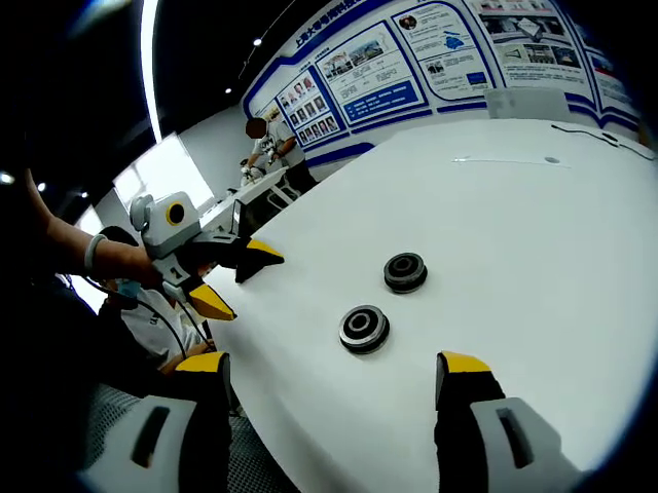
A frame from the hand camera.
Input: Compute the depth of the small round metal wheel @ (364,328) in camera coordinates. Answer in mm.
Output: about 170 millimetres
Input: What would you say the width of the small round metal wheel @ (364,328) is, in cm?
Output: about 4 centimetres
